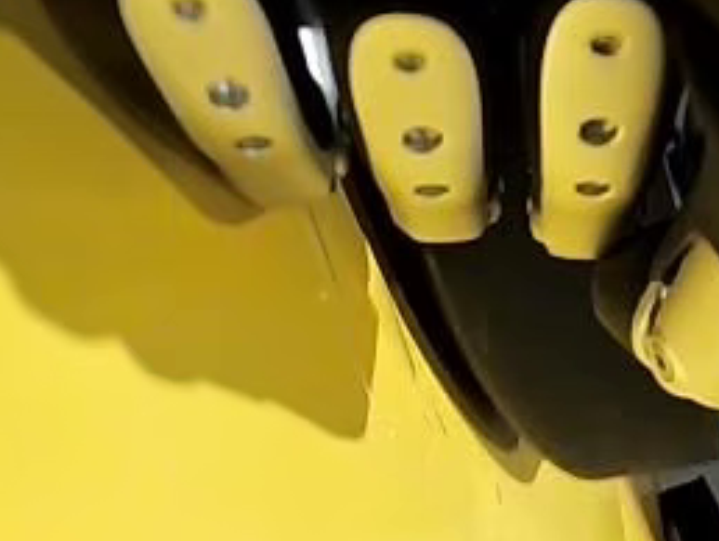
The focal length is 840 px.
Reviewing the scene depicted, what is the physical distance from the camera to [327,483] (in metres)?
0.131

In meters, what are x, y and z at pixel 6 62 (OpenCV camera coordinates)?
(-0.035, -0.021, 0.102)

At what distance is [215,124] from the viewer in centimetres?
10.5

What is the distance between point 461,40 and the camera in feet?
0.284

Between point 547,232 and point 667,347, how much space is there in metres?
0.019

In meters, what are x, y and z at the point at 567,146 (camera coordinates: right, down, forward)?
(0.022, -0.013, 0.087)

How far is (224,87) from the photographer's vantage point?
4.02 inches

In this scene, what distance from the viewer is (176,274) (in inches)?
4.37

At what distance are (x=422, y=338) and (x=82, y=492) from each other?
0.239 ft

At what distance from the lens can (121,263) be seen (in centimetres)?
10.5

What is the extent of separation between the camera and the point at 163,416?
0.359ft

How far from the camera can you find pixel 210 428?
11.5 cm

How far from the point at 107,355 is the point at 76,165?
0.069 feet

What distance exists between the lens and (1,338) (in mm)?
95

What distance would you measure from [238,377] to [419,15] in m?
0.056

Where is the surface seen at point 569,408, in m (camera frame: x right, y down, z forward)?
(0.036, 0.023, 0.138)

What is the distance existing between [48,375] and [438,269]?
0.053 m

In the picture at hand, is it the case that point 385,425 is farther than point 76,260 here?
Yes

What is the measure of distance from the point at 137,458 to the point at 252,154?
0.124 feet
